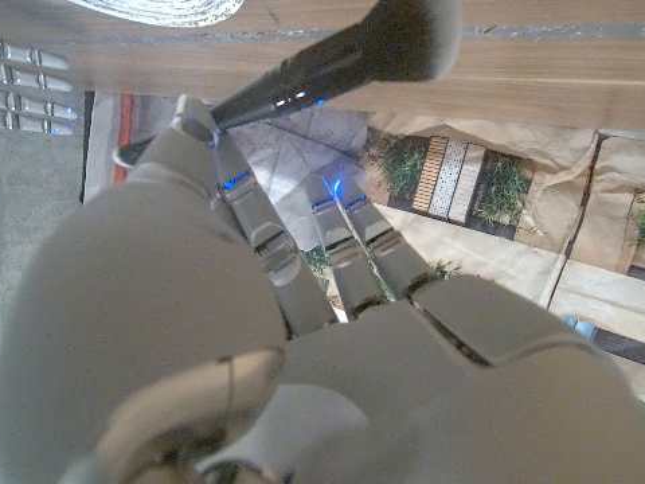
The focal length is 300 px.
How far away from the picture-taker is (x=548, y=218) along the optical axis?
0.473 meters

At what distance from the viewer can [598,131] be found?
459 millimetres

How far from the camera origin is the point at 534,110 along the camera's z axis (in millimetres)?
423

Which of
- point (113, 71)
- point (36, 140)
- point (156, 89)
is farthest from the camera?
point (36, 140)

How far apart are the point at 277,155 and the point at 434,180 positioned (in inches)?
12.52

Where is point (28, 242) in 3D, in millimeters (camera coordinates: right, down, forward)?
(-761, 2, 761)

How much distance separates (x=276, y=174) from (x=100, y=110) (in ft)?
1.759

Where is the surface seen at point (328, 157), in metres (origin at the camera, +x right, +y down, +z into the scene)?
(0.011, -0.154, 0.605)

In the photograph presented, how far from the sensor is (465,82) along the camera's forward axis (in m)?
0.371

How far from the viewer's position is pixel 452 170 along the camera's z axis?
0.514 meters

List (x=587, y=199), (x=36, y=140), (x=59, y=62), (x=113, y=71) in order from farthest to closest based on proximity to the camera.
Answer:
(x=36, y=140), (x=113, y=71), (x=587, y=199), (x=59, y=62)

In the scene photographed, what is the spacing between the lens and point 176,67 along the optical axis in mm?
491

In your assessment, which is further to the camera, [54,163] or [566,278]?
[54,163]

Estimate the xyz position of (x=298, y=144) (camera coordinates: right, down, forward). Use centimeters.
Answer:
(-4.9, -18.5, 62.5)

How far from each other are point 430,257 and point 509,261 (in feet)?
0.392

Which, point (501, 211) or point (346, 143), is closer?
point (501, 211)

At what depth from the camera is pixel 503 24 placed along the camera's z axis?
25.3 centimetres

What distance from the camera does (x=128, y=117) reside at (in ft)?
2.494

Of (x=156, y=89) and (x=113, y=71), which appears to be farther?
(x=156, y=89)

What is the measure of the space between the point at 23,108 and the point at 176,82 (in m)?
0.278

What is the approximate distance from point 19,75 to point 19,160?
0.558m

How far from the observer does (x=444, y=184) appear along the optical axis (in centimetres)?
52.1

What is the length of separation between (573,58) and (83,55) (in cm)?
68.5
